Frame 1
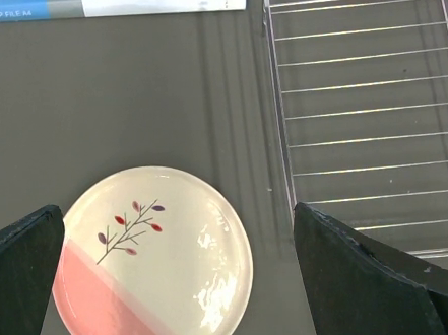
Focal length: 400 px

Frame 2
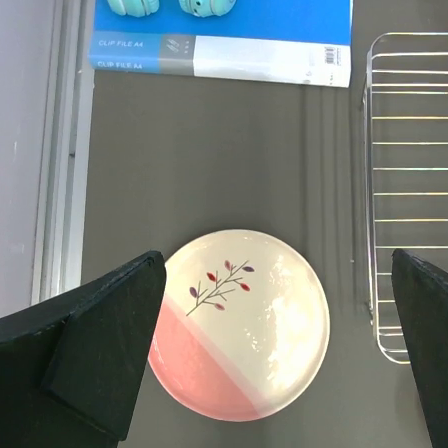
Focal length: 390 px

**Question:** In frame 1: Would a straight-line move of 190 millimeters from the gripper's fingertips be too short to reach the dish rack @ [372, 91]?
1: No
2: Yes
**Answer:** 2

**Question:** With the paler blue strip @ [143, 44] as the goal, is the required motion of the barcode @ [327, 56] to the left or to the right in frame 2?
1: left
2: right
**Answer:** 1

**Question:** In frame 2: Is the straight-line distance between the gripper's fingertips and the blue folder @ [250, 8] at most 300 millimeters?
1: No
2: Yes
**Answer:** 1

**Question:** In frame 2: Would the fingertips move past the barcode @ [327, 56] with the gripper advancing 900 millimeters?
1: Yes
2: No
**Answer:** 1

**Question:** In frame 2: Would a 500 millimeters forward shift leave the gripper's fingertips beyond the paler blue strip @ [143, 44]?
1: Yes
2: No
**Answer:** 1

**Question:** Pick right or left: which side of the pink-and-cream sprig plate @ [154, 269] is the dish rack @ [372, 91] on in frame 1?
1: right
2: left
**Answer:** 1

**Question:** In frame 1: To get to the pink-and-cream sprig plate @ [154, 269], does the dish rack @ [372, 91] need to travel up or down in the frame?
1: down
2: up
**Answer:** 1

